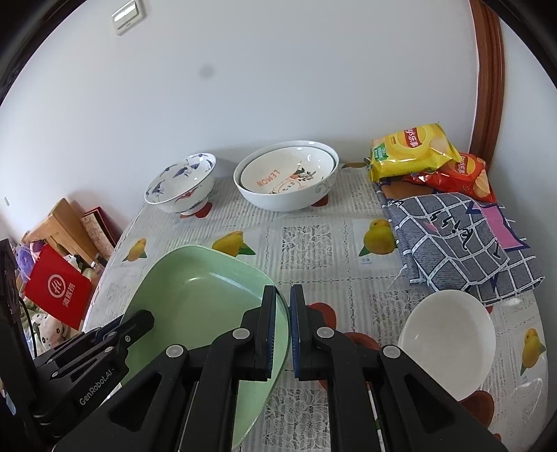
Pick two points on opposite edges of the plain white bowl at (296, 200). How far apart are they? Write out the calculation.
Physical span: about 18.6 cm
Edges: (237, 187), (338, 165)
Span in the image = sqrt((338 - 237)^2 + (187 - 165)^2) = 103 px
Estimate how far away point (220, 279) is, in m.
0.16
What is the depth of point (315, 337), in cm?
7.4
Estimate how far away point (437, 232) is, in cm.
24.9
